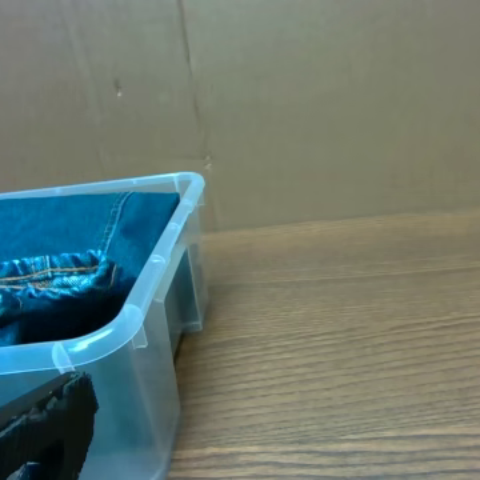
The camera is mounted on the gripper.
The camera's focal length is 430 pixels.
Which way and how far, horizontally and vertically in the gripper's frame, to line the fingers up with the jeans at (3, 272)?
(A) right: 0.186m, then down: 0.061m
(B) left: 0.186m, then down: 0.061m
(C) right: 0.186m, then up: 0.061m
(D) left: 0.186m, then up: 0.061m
B
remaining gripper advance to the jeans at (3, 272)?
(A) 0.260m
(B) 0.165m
B
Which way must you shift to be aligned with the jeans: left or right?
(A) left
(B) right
A
